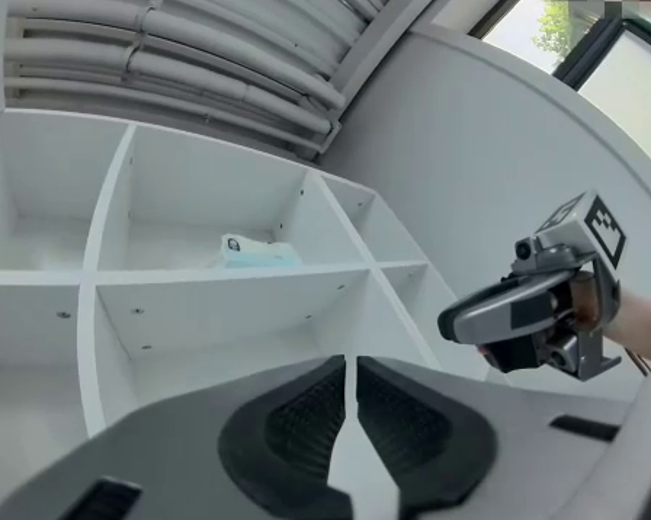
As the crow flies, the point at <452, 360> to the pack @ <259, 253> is 0.583 meters.
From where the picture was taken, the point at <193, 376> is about 0.339 meters away.
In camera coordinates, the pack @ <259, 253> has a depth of 0.316 meters.
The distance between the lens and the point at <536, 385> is 0.544 meters.
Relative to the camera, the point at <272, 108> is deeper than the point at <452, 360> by 0.355 meters.
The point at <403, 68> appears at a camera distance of 0.943 meters.
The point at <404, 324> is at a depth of 0.354 meters.
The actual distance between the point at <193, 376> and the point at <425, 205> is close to 1.009 meters.
